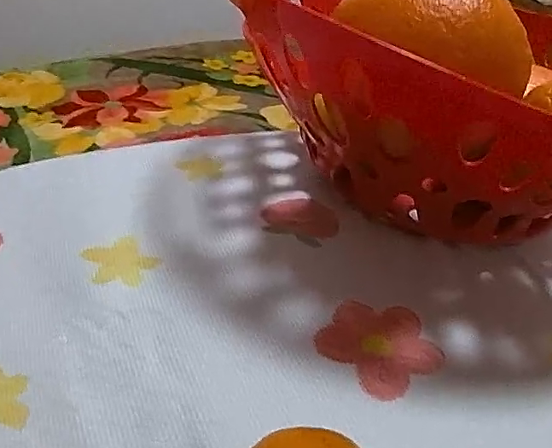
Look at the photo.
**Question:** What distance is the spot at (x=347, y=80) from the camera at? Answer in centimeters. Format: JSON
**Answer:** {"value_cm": 16.8}

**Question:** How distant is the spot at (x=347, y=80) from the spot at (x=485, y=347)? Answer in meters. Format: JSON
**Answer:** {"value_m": 0.109}

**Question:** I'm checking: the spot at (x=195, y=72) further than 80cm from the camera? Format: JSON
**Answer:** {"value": true}

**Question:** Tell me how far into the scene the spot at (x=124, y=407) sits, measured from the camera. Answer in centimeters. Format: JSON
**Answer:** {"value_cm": 14.8}

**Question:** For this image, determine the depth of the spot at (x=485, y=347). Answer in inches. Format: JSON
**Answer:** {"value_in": 7.1}

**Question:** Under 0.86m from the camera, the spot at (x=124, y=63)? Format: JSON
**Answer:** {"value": false}

